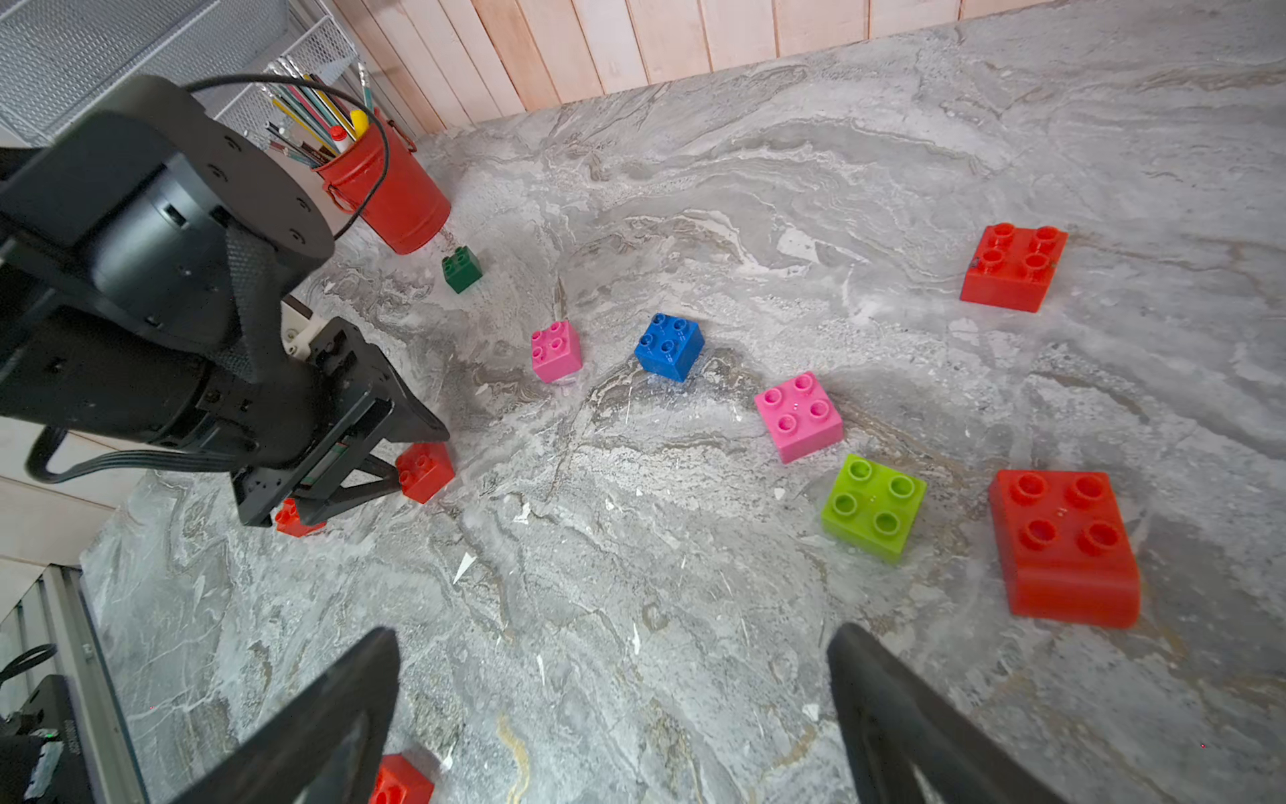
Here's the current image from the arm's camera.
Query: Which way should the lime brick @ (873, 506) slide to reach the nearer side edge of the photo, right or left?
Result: Right
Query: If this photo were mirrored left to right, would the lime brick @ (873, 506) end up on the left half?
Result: Yes
